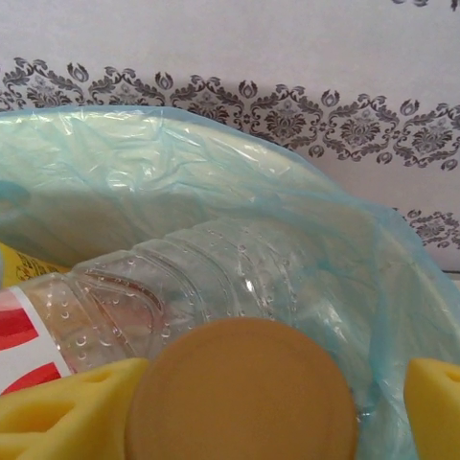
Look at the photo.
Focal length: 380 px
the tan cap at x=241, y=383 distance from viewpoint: 8.1 centimeters
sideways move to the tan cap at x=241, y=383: left 0.8 centimeters
